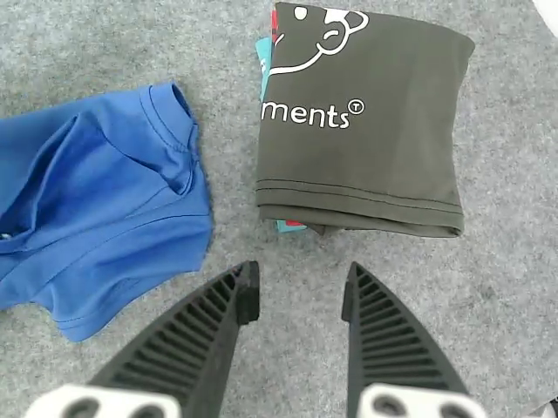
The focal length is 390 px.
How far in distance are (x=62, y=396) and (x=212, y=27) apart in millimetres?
342

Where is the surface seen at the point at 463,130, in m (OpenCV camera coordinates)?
(0.166, -0.075, 0.374)

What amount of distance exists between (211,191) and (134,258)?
0.256 ft

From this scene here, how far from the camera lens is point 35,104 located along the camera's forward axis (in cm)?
31.2

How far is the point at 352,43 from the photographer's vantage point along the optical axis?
11.89 inches

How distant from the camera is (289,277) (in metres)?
0.318

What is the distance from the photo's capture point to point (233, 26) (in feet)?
1.160

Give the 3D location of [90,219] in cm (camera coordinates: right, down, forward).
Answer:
(-14.4, 0.7, 28.8)

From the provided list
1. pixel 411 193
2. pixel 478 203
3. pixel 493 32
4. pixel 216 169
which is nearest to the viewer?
pixel 411 193

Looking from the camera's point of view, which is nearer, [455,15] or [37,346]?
[37,346]

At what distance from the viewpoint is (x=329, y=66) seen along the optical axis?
30.0 cm

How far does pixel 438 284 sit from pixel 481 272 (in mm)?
43

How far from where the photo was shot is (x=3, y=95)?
0.309 meters

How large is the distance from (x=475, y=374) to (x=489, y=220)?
134mm

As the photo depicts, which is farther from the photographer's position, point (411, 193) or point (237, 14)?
point (237, 14)

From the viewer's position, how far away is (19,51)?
0.317 meters

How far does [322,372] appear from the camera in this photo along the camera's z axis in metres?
0.308

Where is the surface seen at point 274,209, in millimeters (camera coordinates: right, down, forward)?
(-10, 0, 277)

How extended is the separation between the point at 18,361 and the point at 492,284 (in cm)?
37.7

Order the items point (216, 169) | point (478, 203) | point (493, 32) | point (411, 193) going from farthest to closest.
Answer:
1. point (493, 32)
2. point (478, 203)
3. point (216, 169)
4. point (411, 193)

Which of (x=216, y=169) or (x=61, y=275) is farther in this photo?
(x=216, y=169)

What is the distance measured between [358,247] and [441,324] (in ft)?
0.309

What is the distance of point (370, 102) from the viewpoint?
11.65 inches
